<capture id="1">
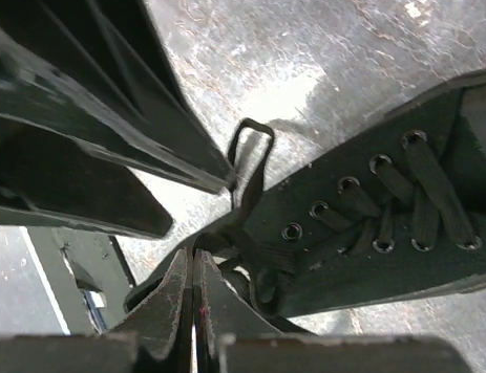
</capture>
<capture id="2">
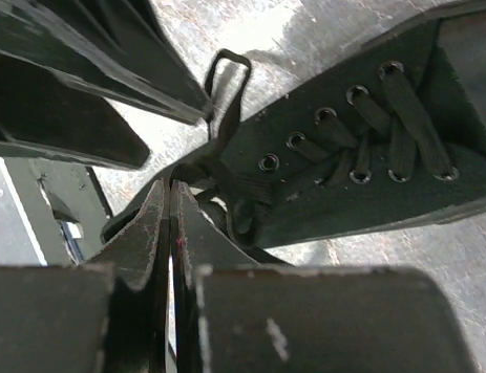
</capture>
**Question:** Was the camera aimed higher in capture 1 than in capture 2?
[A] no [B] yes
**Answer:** B

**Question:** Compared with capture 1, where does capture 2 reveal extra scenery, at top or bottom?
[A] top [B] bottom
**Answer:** B

